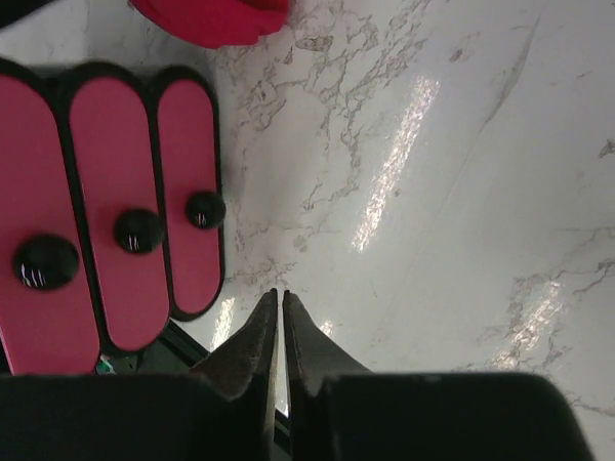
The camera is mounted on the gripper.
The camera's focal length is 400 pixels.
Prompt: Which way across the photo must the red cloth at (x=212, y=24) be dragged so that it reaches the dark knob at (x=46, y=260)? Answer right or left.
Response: left

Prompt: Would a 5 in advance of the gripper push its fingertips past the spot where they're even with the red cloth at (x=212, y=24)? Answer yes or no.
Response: no

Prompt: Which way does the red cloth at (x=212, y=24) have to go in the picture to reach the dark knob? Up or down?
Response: down

